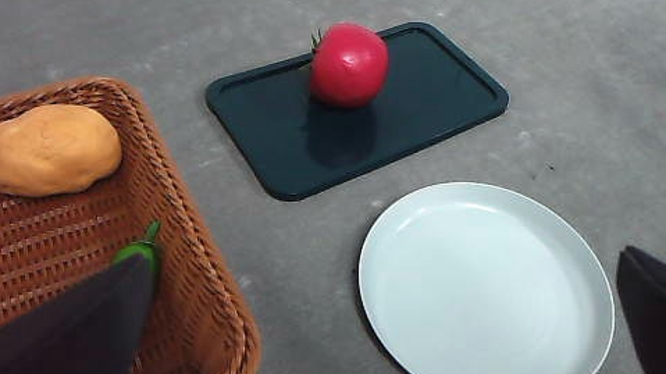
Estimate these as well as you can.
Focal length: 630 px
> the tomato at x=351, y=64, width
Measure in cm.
Around 7.0 cm across.
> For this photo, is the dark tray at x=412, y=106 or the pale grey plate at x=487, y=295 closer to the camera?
the pale grey plate
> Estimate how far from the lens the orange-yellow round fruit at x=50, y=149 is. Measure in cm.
Roughly 44.1 cm from the viewpoint.
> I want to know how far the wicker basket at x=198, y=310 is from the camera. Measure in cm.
I'd estimate 39.5 cm.
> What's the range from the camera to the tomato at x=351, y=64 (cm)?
Depth: 57.1 cm.
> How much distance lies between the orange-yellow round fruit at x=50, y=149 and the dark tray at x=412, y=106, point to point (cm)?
Around 31.6 cm.
